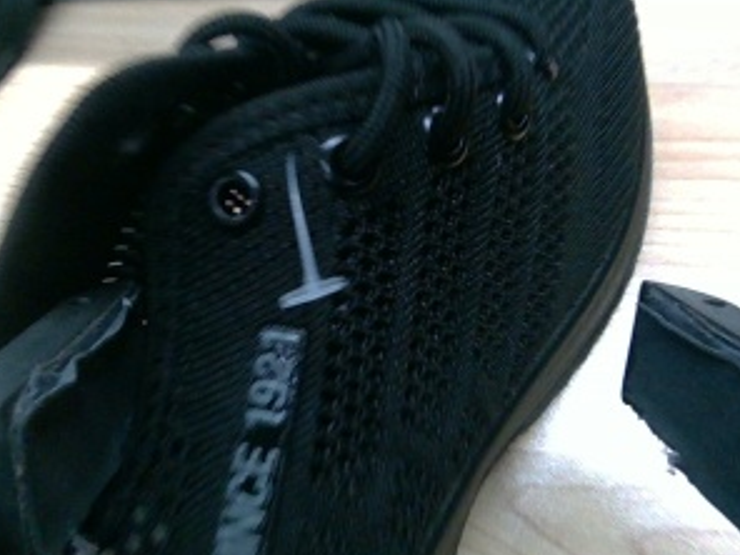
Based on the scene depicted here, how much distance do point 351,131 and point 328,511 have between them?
0.256 ft

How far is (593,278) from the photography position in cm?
13.5

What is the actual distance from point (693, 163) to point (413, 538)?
141mm

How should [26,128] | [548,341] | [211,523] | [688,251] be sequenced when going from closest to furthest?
1. [211,523]
2. [548,341]
3. [688,251]
4. [26,128]

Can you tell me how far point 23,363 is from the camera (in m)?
0.064

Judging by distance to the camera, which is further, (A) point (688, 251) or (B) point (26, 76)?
(B) point (26, 76)

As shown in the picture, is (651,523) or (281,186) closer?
(281,186)

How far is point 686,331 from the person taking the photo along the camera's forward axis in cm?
8.0

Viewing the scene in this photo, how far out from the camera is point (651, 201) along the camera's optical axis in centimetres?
17.1

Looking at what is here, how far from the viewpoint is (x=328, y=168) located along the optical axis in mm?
112

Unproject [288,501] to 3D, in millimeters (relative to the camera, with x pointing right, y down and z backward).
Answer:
(-16, 45, -109)

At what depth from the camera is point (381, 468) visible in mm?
115

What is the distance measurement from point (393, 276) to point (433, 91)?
0.041 metres

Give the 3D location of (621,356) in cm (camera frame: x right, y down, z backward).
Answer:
(6.8, 2.1, -15.2)

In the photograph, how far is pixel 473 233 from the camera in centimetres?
12.6

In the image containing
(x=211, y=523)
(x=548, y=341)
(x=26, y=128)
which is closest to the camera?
(x=211, y=523)

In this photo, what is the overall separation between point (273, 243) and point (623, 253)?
3.60 inches

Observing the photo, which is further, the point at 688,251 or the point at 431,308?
the point at 688,251

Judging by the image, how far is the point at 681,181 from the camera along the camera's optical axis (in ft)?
0.565

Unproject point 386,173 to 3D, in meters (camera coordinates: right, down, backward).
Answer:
(0.003, -0.022, -0.116)

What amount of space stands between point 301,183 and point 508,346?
6.0 centimetres

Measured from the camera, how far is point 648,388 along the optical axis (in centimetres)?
8.9

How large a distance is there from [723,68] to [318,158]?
0.157 metres
